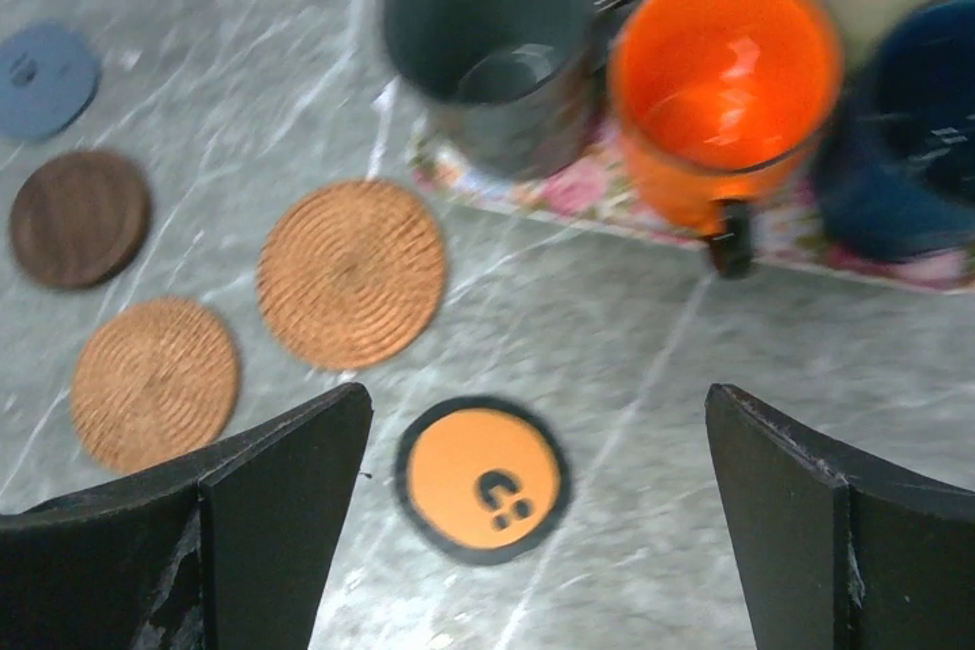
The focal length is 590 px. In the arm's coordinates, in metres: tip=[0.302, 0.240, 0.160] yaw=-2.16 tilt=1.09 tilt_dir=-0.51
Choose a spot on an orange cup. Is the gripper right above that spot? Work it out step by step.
Orange cup: at (726, 67)
Going straight down, the gripper lands at: (595, 421)
Gap right in the picture ≈ 0.066 m
Gap up in the picture ≈ 0.153 m
Picture right, in the arm's axes = (cos(yaw), sin(yaw)) = (cos(-2.16), sin(-2.16)) = (-0.556, -0.831)
Picture up, in the arm's axes = (-sin(yaw), cos(yaw)) = (0.831, -0.556)
Move = gap right * picture right + gap up * picture up = 0.066 * (-0.556, -0.831) + 0.153 * (0.831, -0.556) = (0.090, -0.140) m
Target = tip + move = (0.302, 0.240) + (0.090, -0.140) = (0.392, 0.100) m
Distance to move = sqrt(0.090^2 + (-0.140)^2) = 0.166 m
Lined up (within 0.02 m)? 0.166 >= 0.02, so no
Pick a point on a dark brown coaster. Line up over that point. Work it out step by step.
Dark brown coaster: at (80, 213)
Going straight down, the gripper lands at: (595, 421)
Gap right in the picture ≈ -0.306 m
Gap up in the picture ≈ 0.123 m
Picture right, in the arm's axes = (cos(yaw), sin(yaw)) = (cos(-2.16), sin(-2.16)) = (-0.556, -0.831)
Picture up, in the arm's axes = (-sin(yaw), cos(yaw)) = (0.831, -0.556)
Move = gap right * picture right + gap up * picture up = -0.306 * (-0.556, -0.831) + 0.123 * (0.831, -0.556) = (0.272, 0.186) m
Target = tip + move = (0.302, 0.240) + (0.272, 0.186) = (0.574, 0.426) m
Distance to move = sqrt(0.272^2 + 0.186^2) = 0.330 m
Lined up already (within 0.02 m)? 0.330 >= 0.02, so no
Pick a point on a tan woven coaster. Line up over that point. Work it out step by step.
Tan woven coaster: at (351, 264)
Going straight down, the gripper lands at: (595, 421)
Gap right in the picture ≈ -0.132 m
Gap up in the picture ≈ 0.085 m
Picture right, in the arm's axes = (cos(yaw), sin(yaw)) = (cos(-2.16), sin(-2.16)) = (-0.556, -0.831)
Picture up, in the arm's axes = (-sin(yaw), cos(yaw)) = (0.831, -0.556)
Move = gap right * picture right + gap up * picture up = -0.132 * (-0.556, -0.831) + 0.085 * (0.831, -0.556) = (0.144, 0.062) m
Target = tip + move = (0.302, 0.240) + (0.144, 0.062) = (0.446, 0.302) m
Distance to move = sqrt(0.144^2 + 0.062^2) = 0.157 m
Lined up already (within 0.02 m)? 0.157 >= 0.02, so no
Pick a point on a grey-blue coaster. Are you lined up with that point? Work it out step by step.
Grey-blue coaster: at (35, 77)
Going straight down, the gripper lands at: (595, 421)
Gap right in the picture ≈ -0.359 m
Gap up in the picture ≈ 0.220 m
Picture right, in the arm's axes = (cos(yaw), sin(yaw)) = (cos(-2.16), sin(-2.16)) = (-0.556, -0.831)
Picture up, in the arm's axes = (-sin(yaw), cos(yaw)) = (0.831, -0.556)
Move = gap right * picture right + gap up * picture up = -0.359 * (-0.556, -0.831) + 0.220 * (0.831, -0.556) = (0.382, 0.176) m
Target = tip + move = (0.302, 0.240) + (0.382, 0.176) = (0.684, 0.416) m
Distance to move = sqrt(0.382^2 + 0.176^2) = 0.421 m
Lined up (within 0.02 m)? 0.421 >= 0.02, so no
